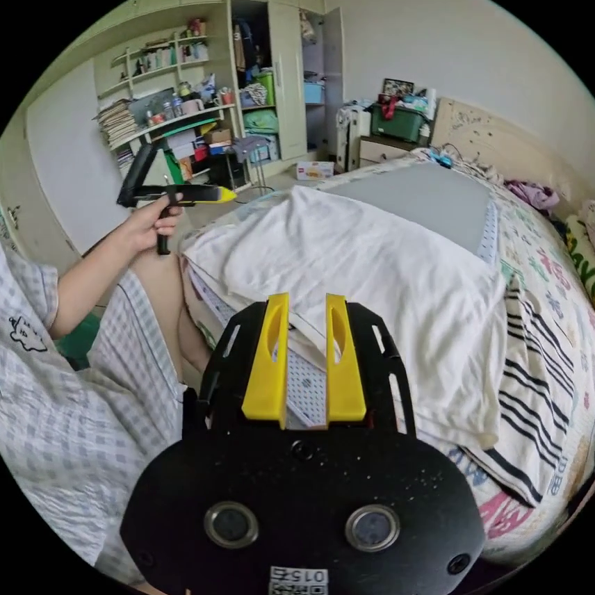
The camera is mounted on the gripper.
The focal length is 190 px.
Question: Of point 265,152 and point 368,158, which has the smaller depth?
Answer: point 368,158

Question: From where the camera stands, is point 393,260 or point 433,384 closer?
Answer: point 433,384

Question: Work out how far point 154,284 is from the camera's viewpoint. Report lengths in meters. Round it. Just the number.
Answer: 0.4

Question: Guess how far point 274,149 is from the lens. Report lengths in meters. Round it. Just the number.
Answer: 2.4

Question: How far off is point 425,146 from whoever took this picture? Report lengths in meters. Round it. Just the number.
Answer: 1.6

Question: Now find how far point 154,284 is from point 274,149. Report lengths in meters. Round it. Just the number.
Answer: 2.9

